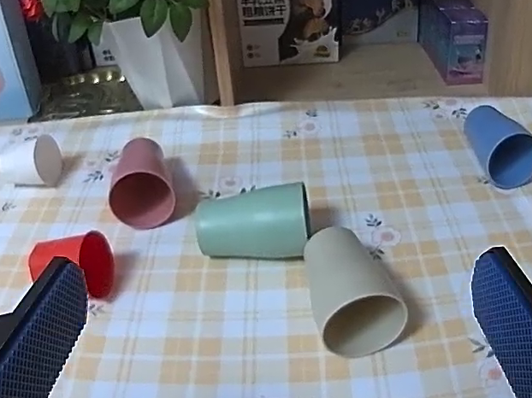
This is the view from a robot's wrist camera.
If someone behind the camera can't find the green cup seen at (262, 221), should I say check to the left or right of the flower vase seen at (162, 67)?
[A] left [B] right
B
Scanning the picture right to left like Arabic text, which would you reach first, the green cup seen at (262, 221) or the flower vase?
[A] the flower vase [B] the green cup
B
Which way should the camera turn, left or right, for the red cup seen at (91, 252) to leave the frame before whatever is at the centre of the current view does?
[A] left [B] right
B
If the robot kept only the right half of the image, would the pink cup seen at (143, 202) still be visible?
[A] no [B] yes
A
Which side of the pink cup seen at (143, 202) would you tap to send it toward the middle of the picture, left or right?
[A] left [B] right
A
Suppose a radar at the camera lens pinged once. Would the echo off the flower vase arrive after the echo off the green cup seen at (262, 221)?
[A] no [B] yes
B
